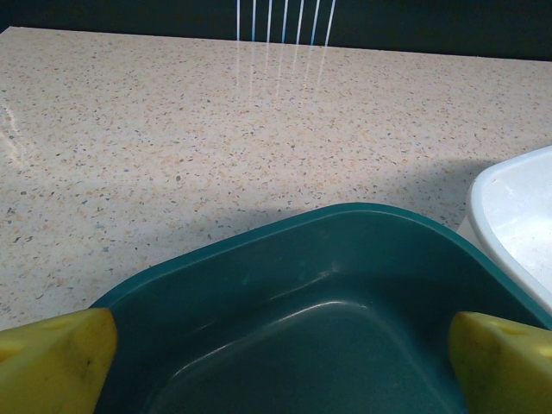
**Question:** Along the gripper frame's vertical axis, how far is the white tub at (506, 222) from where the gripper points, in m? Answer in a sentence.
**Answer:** For the arm to point straight at the white tub at (506, 222), its up/down shift in gripper coordinates is 0.034 m down.

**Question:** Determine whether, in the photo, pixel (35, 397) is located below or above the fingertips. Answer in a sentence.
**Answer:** In the photo, pixel (35, 397) is below the fingertips.

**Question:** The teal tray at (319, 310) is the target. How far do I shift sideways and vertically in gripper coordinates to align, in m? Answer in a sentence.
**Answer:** The sideways and vertical offset from the gripper's axis to the teal tray at (319, 310) is 0.020 m right and 0.053 m down.

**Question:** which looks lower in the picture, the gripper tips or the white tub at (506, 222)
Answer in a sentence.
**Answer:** The gripper tips are lower in the picture.

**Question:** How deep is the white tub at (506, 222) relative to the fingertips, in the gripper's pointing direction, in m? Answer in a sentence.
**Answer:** Depth-wise, along the approach, the white tub at (506, 222) lies in front of the fingers by 0.123 m.

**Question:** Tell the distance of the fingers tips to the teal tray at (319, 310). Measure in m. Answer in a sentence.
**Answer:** Measured at the fingertips, my distance to the teal tray at (319, 310) is 0.085 m.

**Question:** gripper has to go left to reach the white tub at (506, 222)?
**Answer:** no

